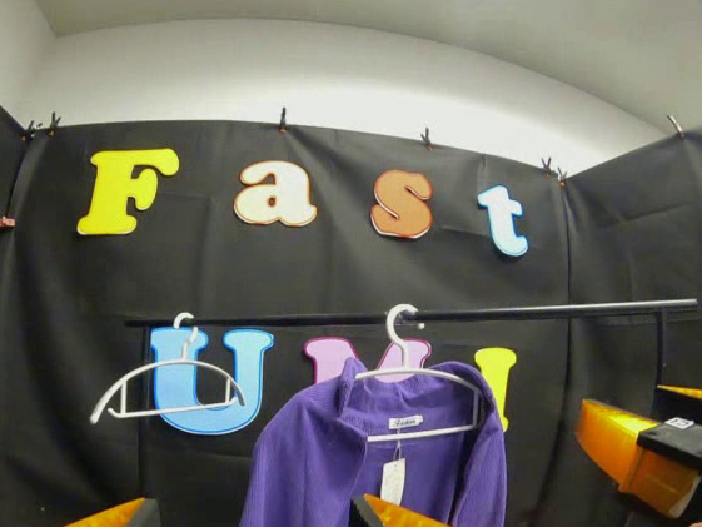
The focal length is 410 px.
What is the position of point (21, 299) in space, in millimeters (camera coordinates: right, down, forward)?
(-893, 84, 823)

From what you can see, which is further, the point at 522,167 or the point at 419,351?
the point at 522,167

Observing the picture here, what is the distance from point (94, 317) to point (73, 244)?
253mm

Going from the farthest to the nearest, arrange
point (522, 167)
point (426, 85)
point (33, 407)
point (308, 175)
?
point (426, 85), point (522, 167), point (308, 175), point (33, 407)

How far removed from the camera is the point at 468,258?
1244 mm

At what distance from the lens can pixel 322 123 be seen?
129.4cm

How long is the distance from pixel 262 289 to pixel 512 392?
0.847 metres

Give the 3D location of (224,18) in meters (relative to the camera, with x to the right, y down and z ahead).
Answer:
(-0.567, -1.579, 1.753)

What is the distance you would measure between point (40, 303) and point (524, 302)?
147.7cm

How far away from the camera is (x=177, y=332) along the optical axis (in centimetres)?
92.5

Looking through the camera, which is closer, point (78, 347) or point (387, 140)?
point (78, 347)

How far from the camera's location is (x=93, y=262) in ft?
3.038

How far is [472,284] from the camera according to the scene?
122.1cm

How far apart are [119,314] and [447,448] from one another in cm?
86.4

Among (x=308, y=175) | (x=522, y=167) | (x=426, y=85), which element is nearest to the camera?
(x=308, y=175)

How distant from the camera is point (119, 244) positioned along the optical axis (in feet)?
3.158

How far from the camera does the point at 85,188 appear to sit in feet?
3.207

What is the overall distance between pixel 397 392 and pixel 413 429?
6.7cm

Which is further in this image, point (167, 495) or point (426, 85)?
point (426, 85)

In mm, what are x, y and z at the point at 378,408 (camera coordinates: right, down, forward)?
(44, 220, 511)

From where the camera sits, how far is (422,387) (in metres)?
0.544

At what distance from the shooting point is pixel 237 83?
1.596m

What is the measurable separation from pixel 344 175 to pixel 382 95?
31.24 inches
